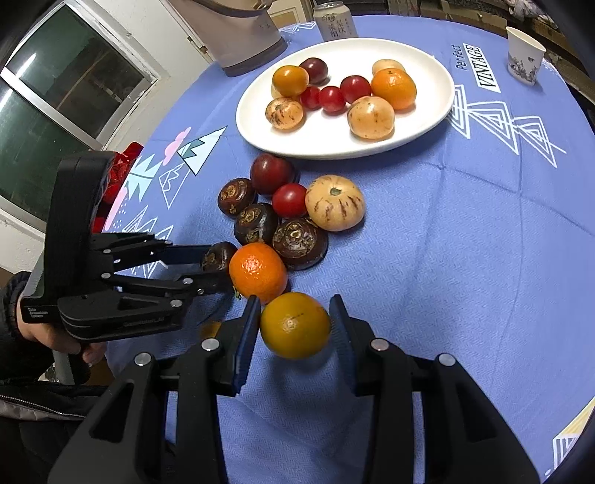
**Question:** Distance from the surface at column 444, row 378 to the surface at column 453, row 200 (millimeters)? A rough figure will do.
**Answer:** 147

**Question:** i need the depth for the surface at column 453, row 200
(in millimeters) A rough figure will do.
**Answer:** 149

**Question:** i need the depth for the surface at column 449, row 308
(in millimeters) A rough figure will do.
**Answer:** 129

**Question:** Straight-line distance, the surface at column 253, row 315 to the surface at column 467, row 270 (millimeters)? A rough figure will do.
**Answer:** 148

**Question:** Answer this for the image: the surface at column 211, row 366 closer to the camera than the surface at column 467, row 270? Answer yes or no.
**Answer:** Yes.

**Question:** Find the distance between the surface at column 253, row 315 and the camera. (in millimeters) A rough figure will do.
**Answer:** 103

